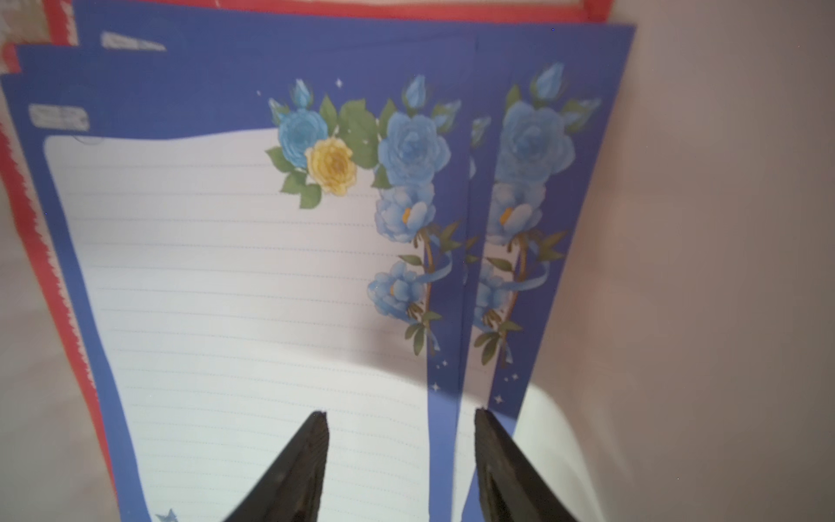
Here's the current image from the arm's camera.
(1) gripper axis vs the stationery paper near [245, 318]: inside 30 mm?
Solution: No
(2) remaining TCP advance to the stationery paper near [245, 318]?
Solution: 3.7 cm
